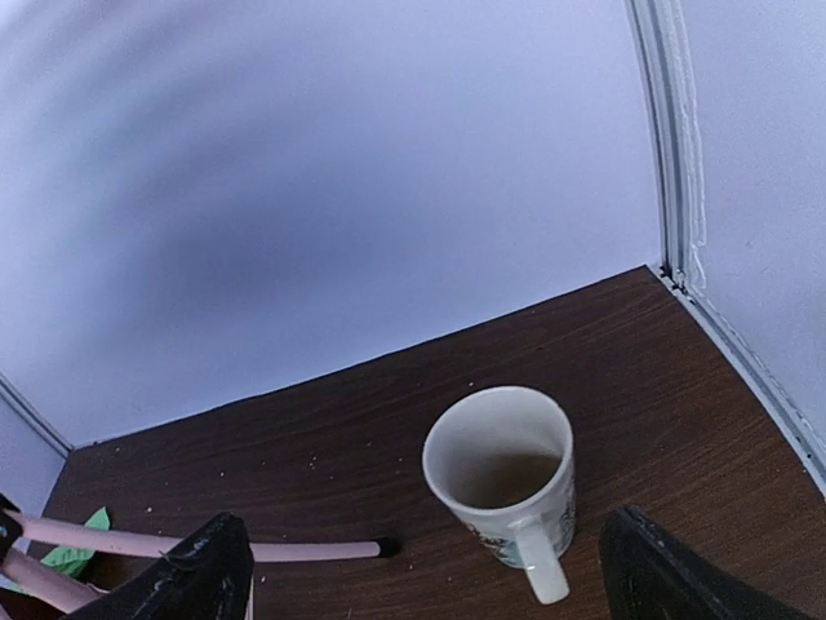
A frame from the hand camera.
[request] L/R offset to the white mug at 503,472 from the tips, in cm? Round it. Use signs: + is left.
[reply] -6
[request] How far ahead of your fingertips is the white mug at 503,472, counting only the way the gripper faces, in cm? Round it.
[reply] 17
